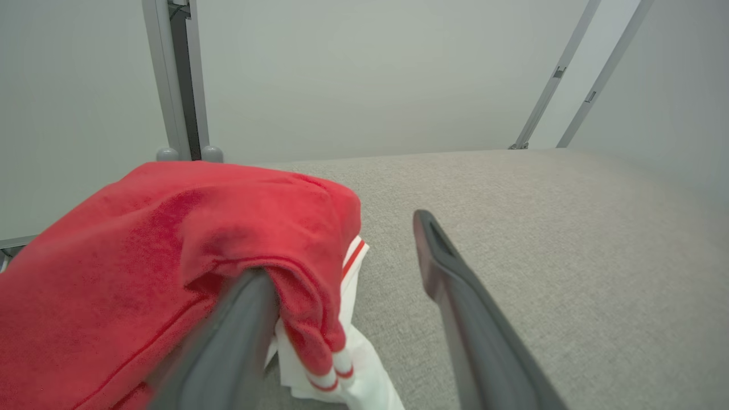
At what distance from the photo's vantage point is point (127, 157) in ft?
1.663

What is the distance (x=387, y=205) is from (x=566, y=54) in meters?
0.991

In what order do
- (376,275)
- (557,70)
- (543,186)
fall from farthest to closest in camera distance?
(557,70) → (543,186) → (376,275)

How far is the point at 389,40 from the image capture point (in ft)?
1.954

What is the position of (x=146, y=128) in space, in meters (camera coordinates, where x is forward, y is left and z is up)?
(0.494, 0.388, 0.137)

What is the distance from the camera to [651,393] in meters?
0.160

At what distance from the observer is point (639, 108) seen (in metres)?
0.757

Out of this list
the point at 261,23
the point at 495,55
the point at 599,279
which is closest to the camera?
the point at 599,279

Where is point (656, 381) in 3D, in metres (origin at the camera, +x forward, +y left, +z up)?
(0.167, -0.193, -0.116)

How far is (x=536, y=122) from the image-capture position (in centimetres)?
102.7

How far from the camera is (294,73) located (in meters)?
0.553

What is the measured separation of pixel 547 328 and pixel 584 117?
3.331 feet

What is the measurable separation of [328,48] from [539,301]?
1.814 feet

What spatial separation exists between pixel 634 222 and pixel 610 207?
3.4 centimetres

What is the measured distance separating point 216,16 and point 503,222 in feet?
1.728

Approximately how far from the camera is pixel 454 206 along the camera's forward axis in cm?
30.0

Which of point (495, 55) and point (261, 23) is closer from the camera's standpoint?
point (261, 23)

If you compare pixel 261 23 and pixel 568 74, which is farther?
pixel 568 74

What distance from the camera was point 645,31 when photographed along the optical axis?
28.37 inches

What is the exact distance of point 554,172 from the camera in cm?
45.3

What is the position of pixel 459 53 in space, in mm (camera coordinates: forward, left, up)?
(695, -249, 381)

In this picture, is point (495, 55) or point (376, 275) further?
point (495, 55)

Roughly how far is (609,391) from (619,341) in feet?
0.160
